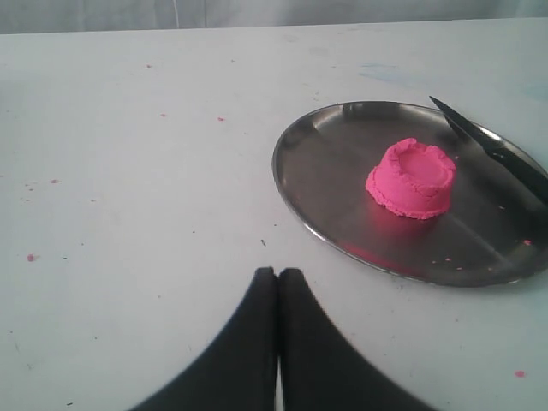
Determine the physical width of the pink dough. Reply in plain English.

The real width of the pink dough is roughly 2.6 inches.

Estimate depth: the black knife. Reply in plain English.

The camera's distance to the black knife comes out to 16.3 inches.

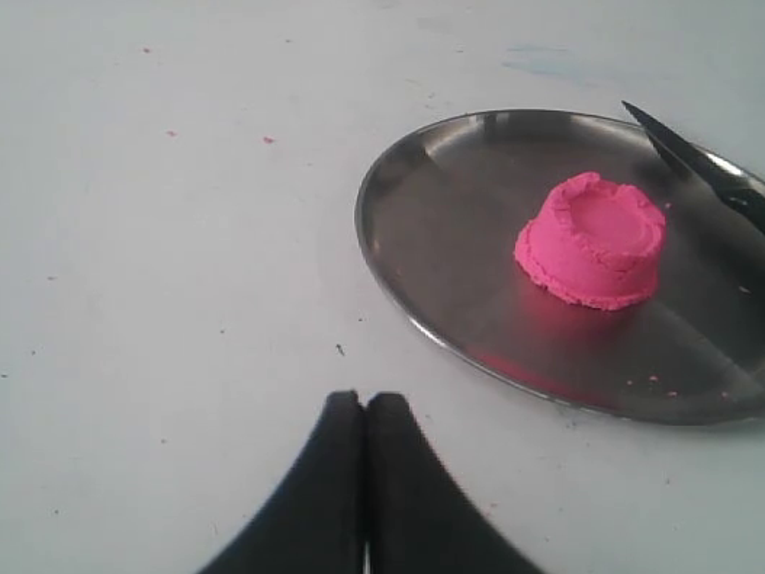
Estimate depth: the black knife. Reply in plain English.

The camera's distance to the black knife comes out to 16.4 inches.

